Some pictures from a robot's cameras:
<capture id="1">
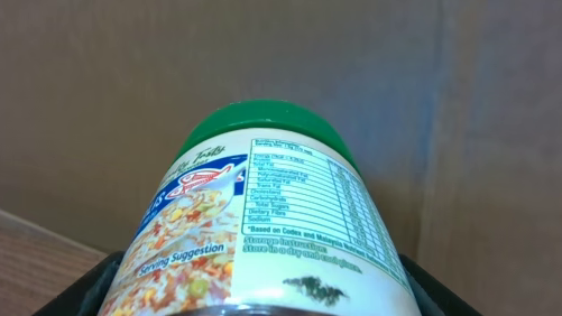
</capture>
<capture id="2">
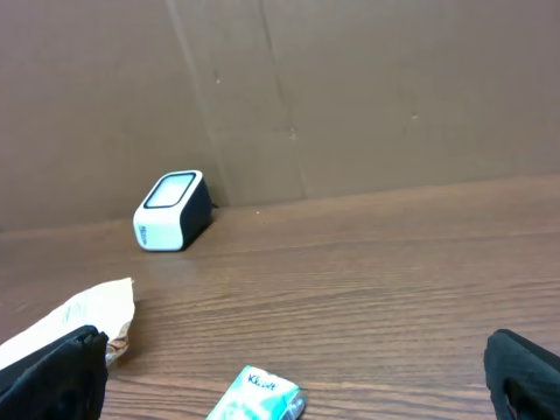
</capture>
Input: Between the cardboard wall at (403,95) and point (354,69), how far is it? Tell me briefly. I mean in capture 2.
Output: They're about 81 mm apart.
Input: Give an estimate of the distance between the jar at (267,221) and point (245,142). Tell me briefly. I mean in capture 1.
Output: About 27 mm.
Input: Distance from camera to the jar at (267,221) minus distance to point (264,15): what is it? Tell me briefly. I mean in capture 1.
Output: -100 mm, approximately.
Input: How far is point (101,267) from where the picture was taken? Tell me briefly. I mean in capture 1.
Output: It's 82 mm away.
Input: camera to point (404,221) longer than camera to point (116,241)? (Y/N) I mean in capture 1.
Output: N
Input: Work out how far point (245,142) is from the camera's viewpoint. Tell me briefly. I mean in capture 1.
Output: Looks like 89 mm.
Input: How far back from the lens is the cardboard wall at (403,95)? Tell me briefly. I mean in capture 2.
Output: Estimated at 544 mm.
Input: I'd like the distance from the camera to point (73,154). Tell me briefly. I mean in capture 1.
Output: Looks like 293 mm.
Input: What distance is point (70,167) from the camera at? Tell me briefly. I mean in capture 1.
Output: It's 305 mm away.
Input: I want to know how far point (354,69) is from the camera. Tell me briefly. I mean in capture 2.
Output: I'd say 547 mm.
